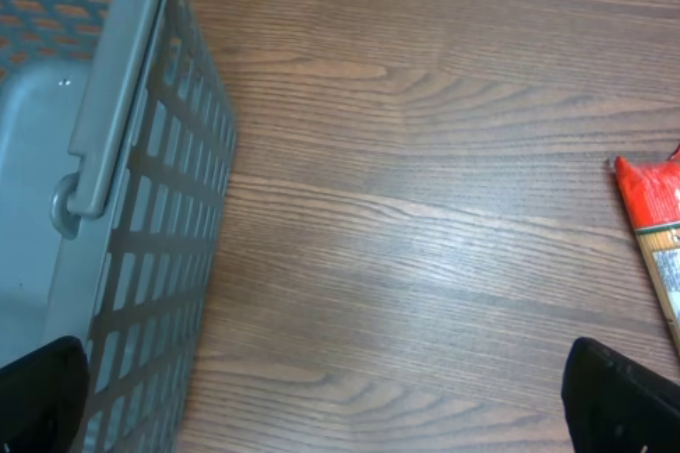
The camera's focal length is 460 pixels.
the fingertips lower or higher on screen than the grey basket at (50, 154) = lower
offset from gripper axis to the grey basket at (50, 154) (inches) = 10.3 left, 3.1 down
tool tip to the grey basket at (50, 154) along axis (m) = 0.344
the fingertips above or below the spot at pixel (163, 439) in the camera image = above
